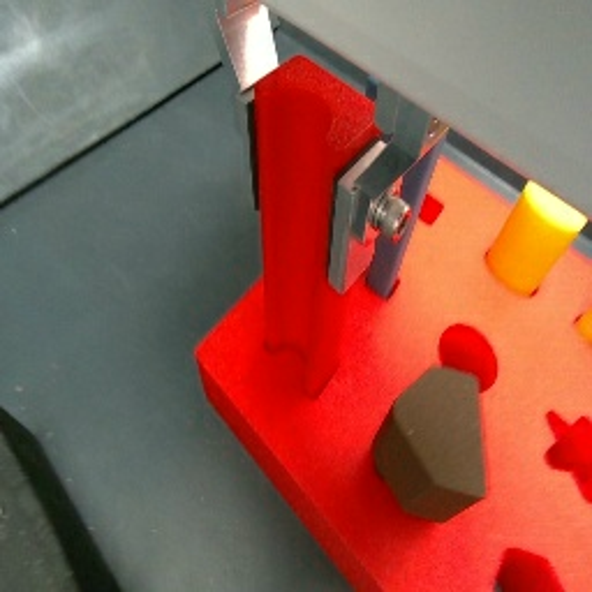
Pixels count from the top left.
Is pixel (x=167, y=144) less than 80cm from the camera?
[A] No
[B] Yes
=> B
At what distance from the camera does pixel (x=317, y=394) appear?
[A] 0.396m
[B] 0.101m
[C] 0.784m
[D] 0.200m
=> D
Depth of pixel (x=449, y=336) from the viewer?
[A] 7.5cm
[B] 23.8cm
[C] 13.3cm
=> B
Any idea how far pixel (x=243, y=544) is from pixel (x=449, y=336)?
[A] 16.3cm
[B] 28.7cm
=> A
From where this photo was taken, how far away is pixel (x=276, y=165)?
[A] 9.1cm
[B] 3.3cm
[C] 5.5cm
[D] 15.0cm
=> D
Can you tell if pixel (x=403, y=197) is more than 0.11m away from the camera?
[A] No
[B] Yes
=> B
